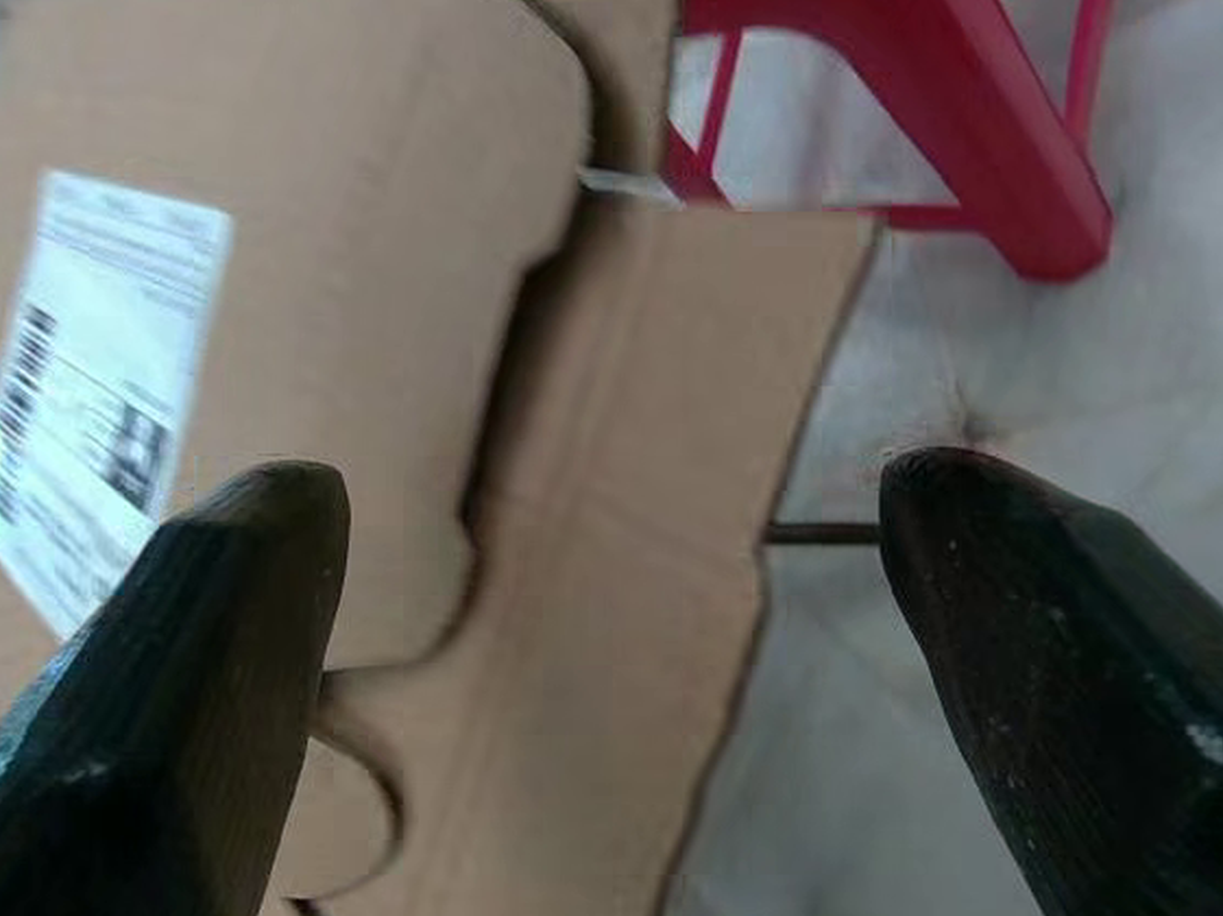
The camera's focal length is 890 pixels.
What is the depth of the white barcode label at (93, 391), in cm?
18.0
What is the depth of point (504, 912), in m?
0.113
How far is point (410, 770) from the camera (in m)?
0.127
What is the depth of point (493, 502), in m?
0.122
